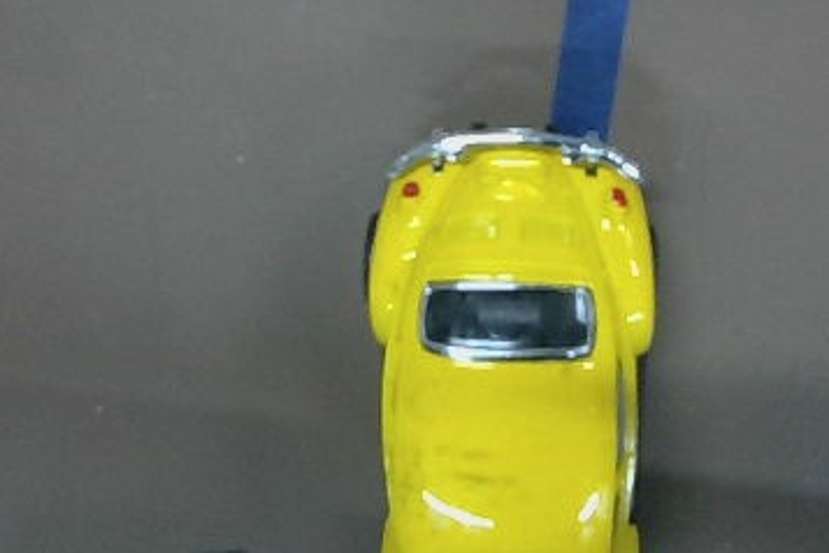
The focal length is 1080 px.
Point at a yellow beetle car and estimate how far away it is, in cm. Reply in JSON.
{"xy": [512, 240], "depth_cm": 16.5}
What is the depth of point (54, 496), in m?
0.217
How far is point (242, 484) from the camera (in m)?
0.212
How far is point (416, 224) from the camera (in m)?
0.170
